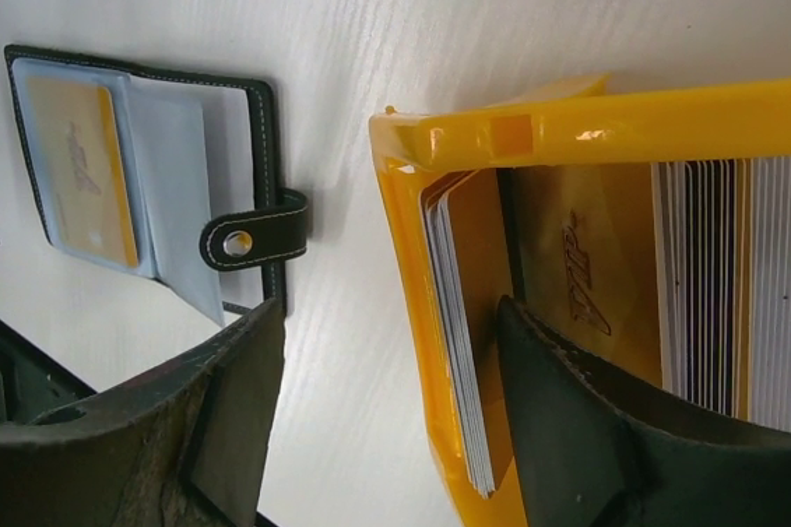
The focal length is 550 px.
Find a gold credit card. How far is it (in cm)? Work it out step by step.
Position in the image: (71, 109)
Opposite edges: (66, 80), (103, 259)
Apparent span = sqrt((103 - 66)**2 + (259 - 80)**2) = 183 px
Actual span ~ 8.5 cm
Distance from the camera = focal length * actual span / apparent span = 550 * 8.5 / 183 = 25.5 cm
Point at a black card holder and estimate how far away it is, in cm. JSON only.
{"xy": [257, 228], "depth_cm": 19.3}
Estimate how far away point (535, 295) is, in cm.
16.1
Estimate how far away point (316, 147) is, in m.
0.203
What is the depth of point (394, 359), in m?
0.222
